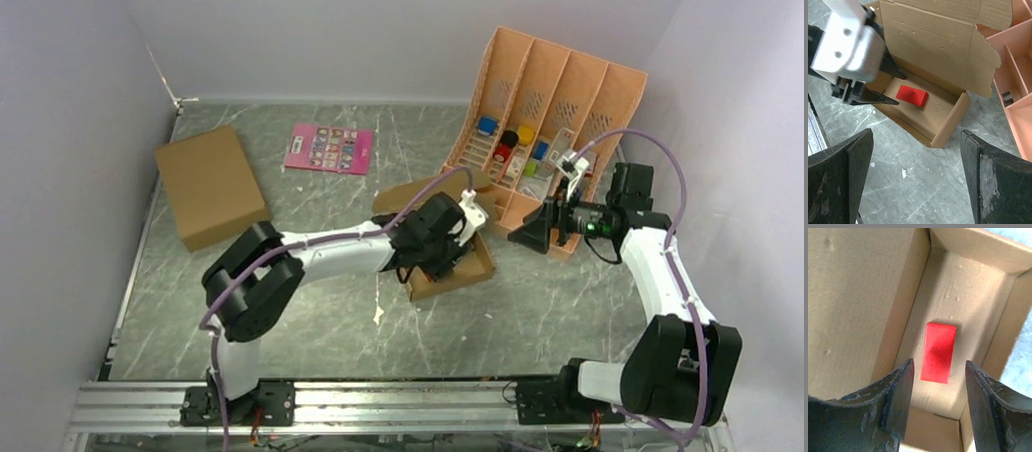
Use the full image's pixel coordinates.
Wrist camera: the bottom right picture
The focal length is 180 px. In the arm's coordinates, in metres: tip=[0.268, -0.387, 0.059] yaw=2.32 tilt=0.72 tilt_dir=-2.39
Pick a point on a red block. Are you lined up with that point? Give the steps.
Red block: at (938, 351)
Going straight down, the gripper lands at: (943, 356)
Offset right in the picture ≈ -0.004 m
Offset up in the picture ≈ 0.005 m
Picture right, in the arm's axes = (cos(yaw), sin(yaw)) = (cos(2.32), sin(2.32)) = (-0.681, 0.732)
Picture up, in the arm's axes = (-sin(yaw), cos(yaw)) = (-0.732, -0.681)
Move = offset right × picture right + offset up × picture up = -0.004 × (-0.681, 0.732) + 0.005 × (-0.732, -0.681) = (-0.001, -0.006) m
New position = tip + move = (0.268, -0.387) + (-0.001, -0.006) = (0.267, -0.393) m
Length of the move = √((-0.001)² + (-0.006)²) = 0.006 m
Lined up (within 0.02 m)? 0.006 < 0.02, so yes
